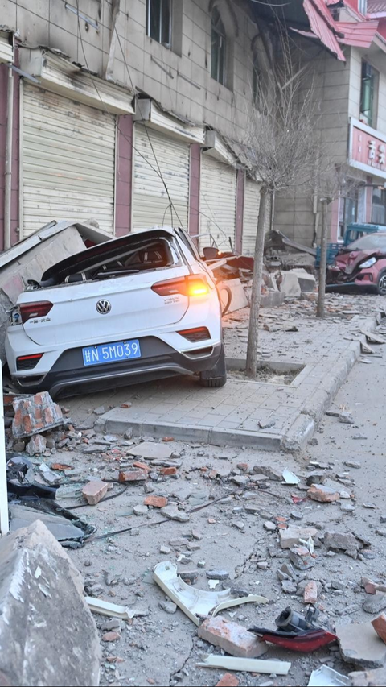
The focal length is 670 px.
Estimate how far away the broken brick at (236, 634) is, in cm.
280.9
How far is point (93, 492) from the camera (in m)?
4.43
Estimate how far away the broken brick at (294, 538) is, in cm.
384.8
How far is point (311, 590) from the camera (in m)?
3.25
